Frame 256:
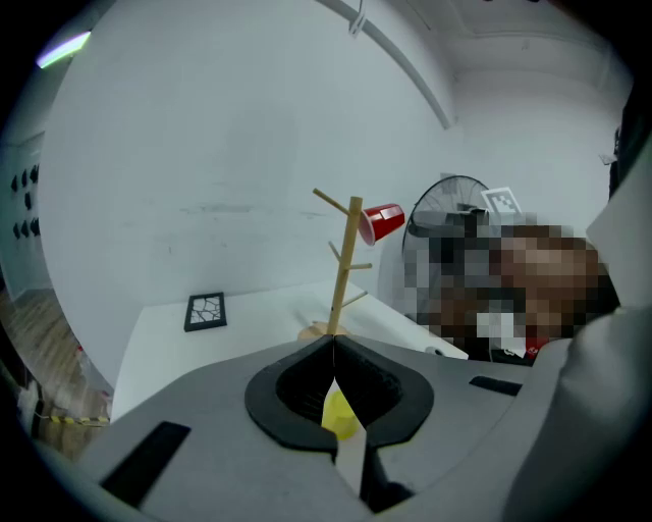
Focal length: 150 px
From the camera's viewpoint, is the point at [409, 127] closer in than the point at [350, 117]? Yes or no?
No
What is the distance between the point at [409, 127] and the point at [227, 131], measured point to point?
97.7cm
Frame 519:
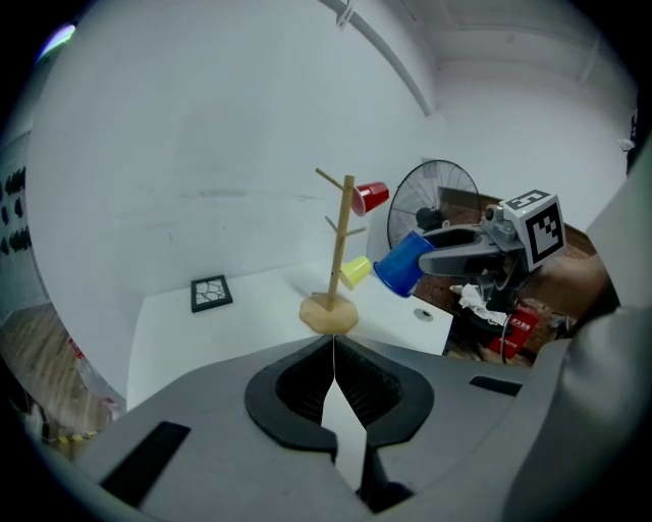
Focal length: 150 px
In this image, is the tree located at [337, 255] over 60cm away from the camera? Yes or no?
No
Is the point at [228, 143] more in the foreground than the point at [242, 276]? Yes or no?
Yes
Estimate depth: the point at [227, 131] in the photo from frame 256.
30.7cm
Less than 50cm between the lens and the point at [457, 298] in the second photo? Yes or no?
No
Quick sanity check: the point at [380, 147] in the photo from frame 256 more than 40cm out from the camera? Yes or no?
Yes
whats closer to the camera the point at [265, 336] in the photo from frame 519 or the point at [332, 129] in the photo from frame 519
The point at [265, 336] in the photo from frame 519
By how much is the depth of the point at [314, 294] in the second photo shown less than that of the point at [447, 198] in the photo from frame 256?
25.7cm
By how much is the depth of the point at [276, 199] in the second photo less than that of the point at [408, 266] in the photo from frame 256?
31.6cm
